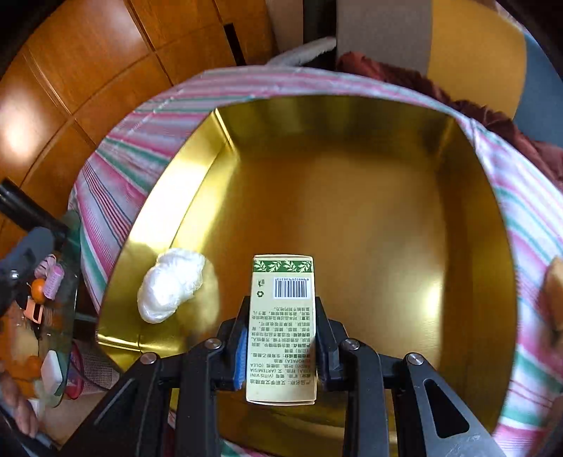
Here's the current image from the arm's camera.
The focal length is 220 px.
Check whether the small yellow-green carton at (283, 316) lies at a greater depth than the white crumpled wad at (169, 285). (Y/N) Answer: N
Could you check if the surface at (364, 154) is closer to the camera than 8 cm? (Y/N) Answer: N
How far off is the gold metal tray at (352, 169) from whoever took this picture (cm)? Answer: The gold metal tray at (352, 169) sits about 19.0 cm away.
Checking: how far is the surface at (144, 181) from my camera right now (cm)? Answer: Somewhere near 26.0 cm.
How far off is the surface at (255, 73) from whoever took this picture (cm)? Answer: About 37.2 cm.
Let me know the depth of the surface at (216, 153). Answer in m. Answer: It's about 0.233 m away.
